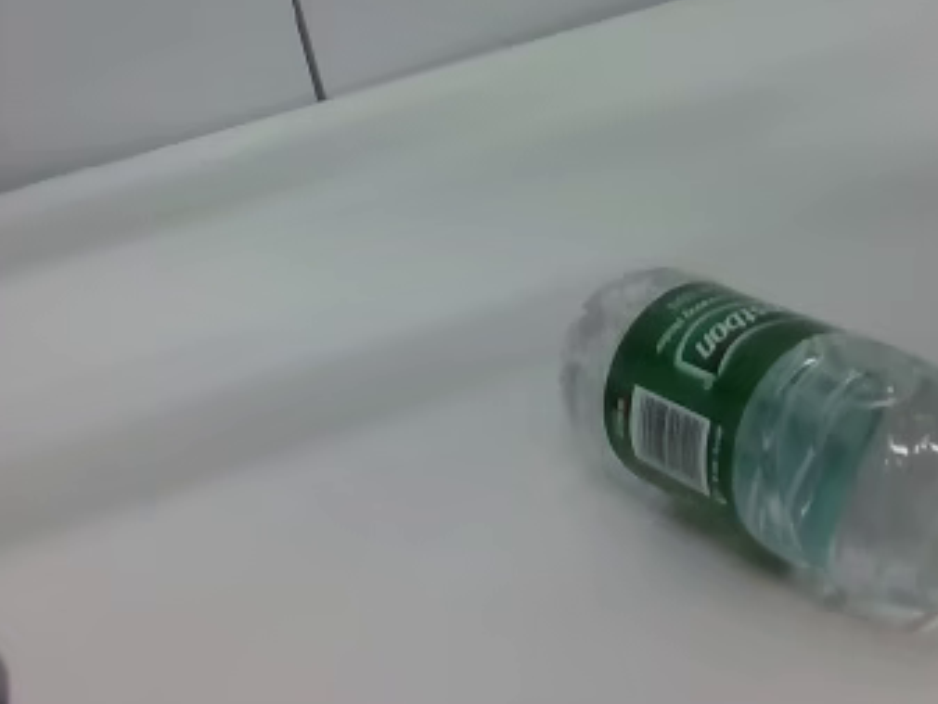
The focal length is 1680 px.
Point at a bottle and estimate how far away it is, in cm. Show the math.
Location: (830, 443)
Opposite edges: (804, 574), (933, 366)
Apparent size = √((933 - 804)² + (574 - 366)²) = 245 px
True size ≈ 6.0 cm
Depth = focal length × true size / apparent size = 1680 × 6.0 / 245 = 41.1 cm
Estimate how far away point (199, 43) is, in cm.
89.9
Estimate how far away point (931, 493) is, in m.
0.390
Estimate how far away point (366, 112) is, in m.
0.890
